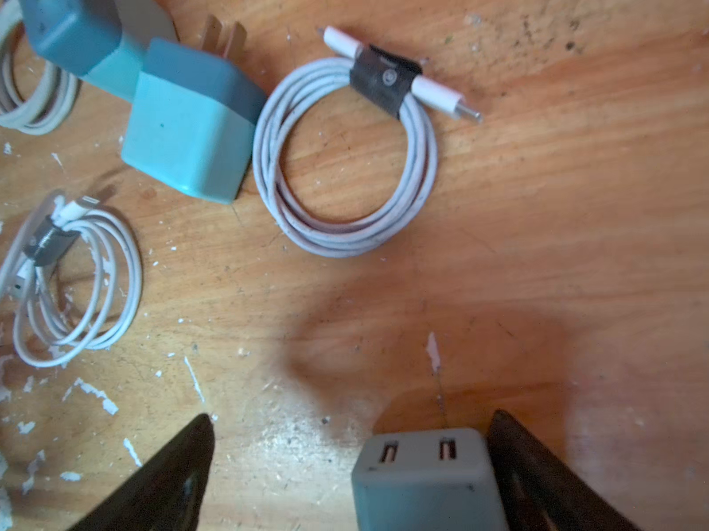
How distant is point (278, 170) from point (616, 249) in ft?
0.387

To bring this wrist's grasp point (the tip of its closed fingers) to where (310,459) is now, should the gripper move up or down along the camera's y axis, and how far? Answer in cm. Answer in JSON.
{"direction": "down", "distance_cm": 2.3}

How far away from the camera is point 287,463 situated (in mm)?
121

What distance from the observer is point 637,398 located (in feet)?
0.294

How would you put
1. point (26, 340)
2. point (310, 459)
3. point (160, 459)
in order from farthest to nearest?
point (26, 340) > point (310, 459) > point (160, 459)

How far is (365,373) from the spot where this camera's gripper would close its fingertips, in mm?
20

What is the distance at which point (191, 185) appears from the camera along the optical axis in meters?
0.106

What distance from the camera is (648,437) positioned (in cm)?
8.9

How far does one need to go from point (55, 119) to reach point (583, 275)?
0.252 metres

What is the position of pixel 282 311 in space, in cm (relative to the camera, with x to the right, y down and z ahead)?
(-3.0, 1.7, 12.2)

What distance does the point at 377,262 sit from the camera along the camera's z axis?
0.111 m

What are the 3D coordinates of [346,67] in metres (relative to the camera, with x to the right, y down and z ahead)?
(-0.003, -0.065, 0.103)

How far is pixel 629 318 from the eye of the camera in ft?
0.295

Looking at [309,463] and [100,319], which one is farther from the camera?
[100,319]

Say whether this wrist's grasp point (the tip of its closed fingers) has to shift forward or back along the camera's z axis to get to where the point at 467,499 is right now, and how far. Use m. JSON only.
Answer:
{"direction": "back", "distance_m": 0.023}

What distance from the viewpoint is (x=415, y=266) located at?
10.7 centimetres

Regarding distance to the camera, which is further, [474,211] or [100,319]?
[100,319]

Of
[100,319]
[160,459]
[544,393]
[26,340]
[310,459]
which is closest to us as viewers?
[160,459]

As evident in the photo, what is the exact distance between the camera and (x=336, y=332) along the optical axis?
0.116 meters

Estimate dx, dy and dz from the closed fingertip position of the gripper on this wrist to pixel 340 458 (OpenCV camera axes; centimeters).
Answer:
(-0.6, 2.0, 1.9)

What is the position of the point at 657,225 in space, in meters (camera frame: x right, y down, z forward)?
(0.089, -0.011, 0.088)

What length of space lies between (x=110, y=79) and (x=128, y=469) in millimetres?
163

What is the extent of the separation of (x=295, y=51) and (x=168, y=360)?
0.139 m

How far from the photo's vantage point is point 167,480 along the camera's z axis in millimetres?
74

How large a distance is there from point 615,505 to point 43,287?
25.2 centimetres

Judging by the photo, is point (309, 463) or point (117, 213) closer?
point (309, 463)

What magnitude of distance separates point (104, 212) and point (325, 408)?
0.137 m
